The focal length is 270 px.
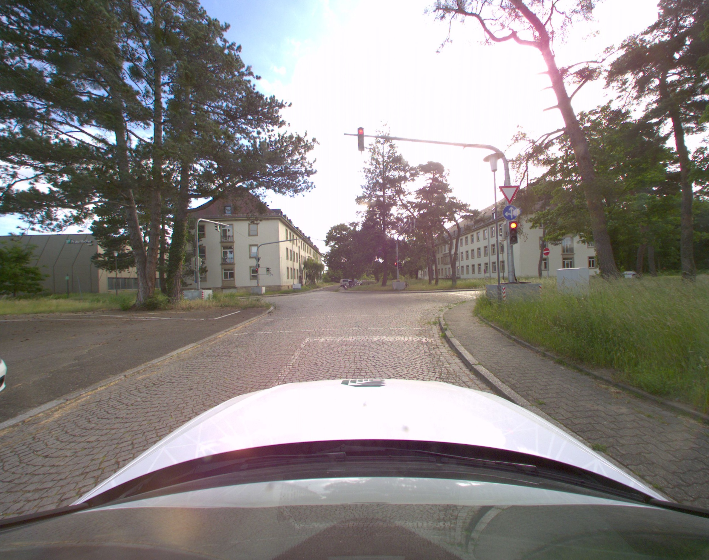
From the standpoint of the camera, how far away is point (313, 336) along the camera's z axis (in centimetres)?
734

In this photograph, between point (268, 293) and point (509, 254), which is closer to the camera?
point (268, 293)

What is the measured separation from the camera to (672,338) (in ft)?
11.4

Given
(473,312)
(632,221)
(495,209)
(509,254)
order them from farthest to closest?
(509,254)
(632,221)
(473,312)
(495,209)

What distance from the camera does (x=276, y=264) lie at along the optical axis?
42.9 meters

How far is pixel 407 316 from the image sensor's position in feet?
35.4

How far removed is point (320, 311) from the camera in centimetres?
1300

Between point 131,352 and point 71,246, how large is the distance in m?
53.6

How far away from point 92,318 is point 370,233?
2844cm

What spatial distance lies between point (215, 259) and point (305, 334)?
41.3m

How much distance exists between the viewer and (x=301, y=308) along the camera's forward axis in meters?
15.0

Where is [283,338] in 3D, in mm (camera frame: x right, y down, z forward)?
(-2070, 1616, 7215)

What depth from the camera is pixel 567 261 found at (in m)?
44.8

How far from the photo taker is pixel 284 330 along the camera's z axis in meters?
8.50

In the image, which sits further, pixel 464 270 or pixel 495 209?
pixel 464 270

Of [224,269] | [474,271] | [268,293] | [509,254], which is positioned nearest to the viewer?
[268,293]

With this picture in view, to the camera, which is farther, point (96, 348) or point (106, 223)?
point (106, 223)

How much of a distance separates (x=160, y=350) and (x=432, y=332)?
715 cm

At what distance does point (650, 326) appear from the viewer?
3.68 m

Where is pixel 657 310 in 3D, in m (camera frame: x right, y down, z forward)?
(4.08, 0.44, 3.64)

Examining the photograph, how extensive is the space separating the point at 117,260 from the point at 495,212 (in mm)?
44393

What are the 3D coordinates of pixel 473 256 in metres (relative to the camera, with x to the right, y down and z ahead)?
(26.74, -5.16, 62.07)

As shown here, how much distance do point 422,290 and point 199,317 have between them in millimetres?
23194
